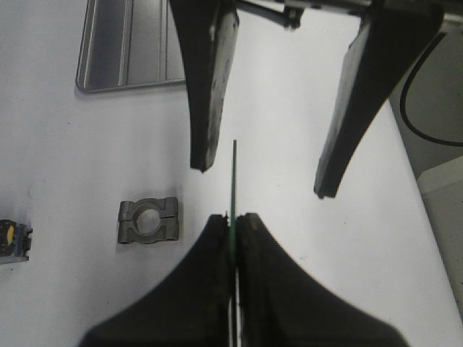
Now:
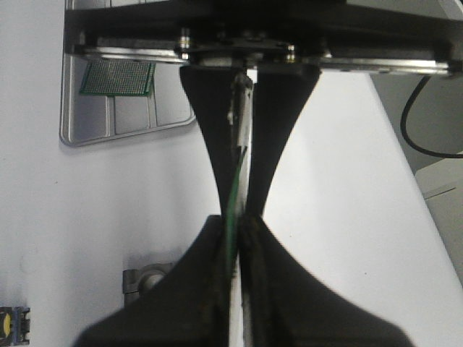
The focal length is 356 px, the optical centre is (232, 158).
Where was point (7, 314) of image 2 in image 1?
[11, 226]
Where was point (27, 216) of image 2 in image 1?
[38, 150]
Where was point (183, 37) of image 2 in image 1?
moved
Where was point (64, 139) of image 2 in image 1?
[80, 86]
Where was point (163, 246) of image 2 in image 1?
[160, 186]
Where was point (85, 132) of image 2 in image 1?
[99, 80]
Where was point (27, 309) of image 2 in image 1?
[30, 230]
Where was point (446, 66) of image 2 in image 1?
moved
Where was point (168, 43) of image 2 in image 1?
moved
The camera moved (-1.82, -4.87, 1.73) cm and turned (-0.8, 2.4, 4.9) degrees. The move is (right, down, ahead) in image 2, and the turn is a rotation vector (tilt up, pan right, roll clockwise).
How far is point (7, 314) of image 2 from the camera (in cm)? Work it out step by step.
Same point in image 1: (11, 226)
Lens distortion: small
Corrected for the turn = (11, 226) rotated by (0.8, -2.4, -4.9) degrees = (-3, 242)
Disparity in y = 242 - 314 = -72 px
Pixels from centre = 242 - 158 = 84 px
Depth = (focal length * move down - pixels from centre * move ahead) / disparity = (356 * (-4.87) - 84 * 1.73) / (-72) = (-1733.72 - 145.32) / (-72) = -1879.04 / (-72) = 26.1 cm
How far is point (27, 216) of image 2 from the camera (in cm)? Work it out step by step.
Same point in image 1: (38, 150)
Lens distortion: small
Corrected for the turn = (38, 150) rotated by (0.8, -2.4, -4.9) degrees = (18, 162)
Disparity in y = 162 - 216 = -54 px
Pixels from centre = 162 - 158 = 4 px
Depth = (focal length * move down - pixels from centre * move ahead) / disparity = (356 * (-4.87) - 4 * 1.73) / (-54) = (-1733.72 - 6.92) / (-54) = -1740.64 / (-54) = 32.2 cm
